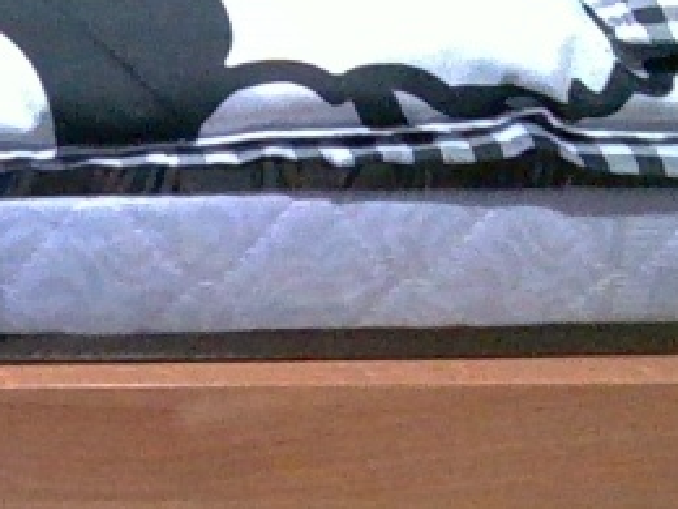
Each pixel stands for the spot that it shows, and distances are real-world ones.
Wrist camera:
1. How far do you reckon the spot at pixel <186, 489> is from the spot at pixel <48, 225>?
Taking depth into account, the spot at pixel <186, 489> and the spot at pixel <48, 225> are 10.6 cm apart.
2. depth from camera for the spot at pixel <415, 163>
The estimated depth of the spot at pixel <415, 163> from the camera is 37.2 cm.
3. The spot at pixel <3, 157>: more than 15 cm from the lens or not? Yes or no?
yes
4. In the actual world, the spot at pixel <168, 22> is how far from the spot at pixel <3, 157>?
In the real scene, the spot at pixel <168, 22> and the spot at pixel <3, 157> are separated by 7.4 cm, point to point.
